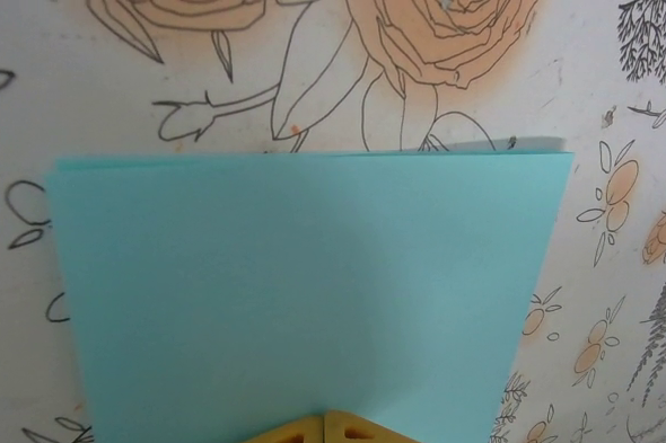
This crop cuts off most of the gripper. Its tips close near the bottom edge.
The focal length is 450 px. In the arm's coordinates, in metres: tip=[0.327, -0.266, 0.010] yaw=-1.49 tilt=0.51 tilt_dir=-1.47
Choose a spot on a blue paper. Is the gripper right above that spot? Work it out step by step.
Blue paper: pixel (250, 293)
Spot straight below the gripper: (321, 433)
Gap right in the image ≈ -0.013 m
Gap up in the image ≈ 0.037 m
Image right, in the arm's axes = (cos(yaw), sin(yaw)) = (cos(-1.49), sin(-1.49)) = (0.081, -0.997)
Image up, in the arm's axes = (-sin(yaw), cos(yaw)) = (0.997, 0.081)
Move = gap right × image right + gap up × image up = -0.013 × (0.081, -0.997) + 0.037 × (0.997, 0.081) = (0.036, 0.016) m
New position = tip + move = (0.327, -0.266) + (0.036, 0.016) = (0.363, -0.250) m
Length of the move = √(0.036² + 0.016²) = 0.039 m
Lined up (within 0.02 m)? 0.039 ≥ 0.02, so no
